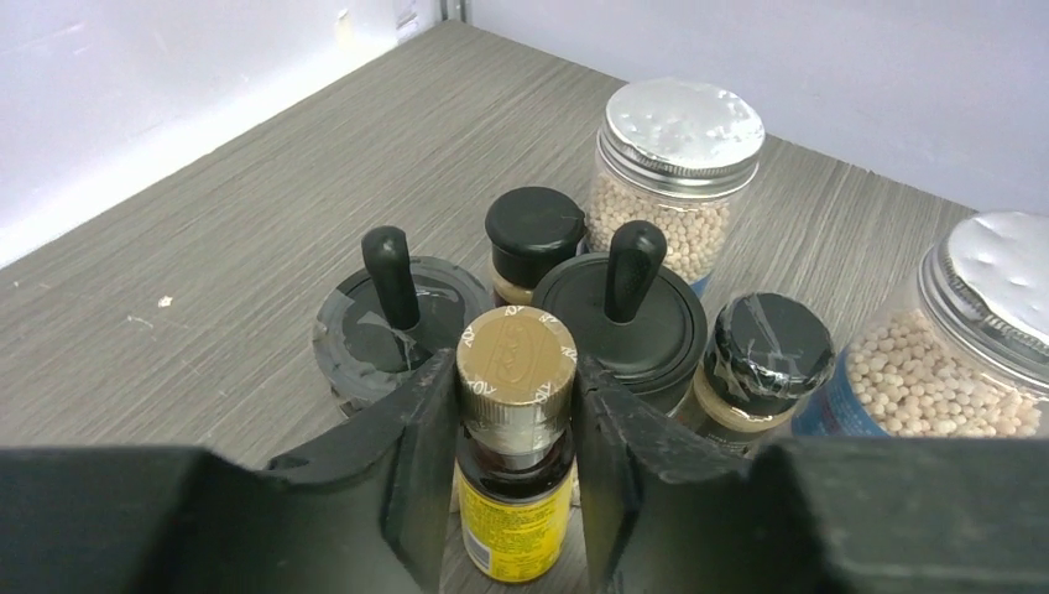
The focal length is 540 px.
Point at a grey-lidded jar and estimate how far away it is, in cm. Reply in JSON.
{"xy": [683, 133], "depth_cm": 18.5}
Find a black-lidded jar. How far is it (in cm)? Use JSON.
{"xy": [533, 222], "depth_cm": 21.9}
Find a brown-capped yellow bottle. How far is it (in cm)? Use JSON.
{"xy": [515, 355], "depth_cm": 12.3}
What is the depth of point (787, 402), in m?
0.186
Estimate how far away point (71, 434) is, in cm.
26.6
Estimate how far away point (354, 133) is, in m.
0.429
